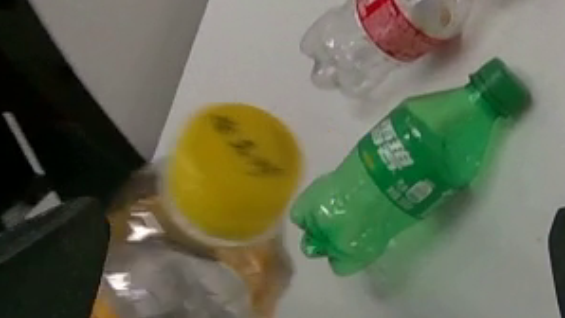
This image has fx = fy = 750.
If the cap located at (234,161) got shoved toward the green bottle located at (423,152), would it move to the right from the camera's view?
=> yes
At the same range, which of the green bottle located at (423,152) or the cap located at (234,161) would return fewer points to a depth camera?
=> the cap
If the cap located at (234,161) were used as a stand-in for the size of the green bottle located at (423,152), would that underestimate or overestimate the size of the green bottle located at (423,152)?
=> underestimate
Using only one horizontal arrow key, which one, left or right, walks a crosshair from the green bottle located at (423,152) onto the cap located at (234,161)?
=> left
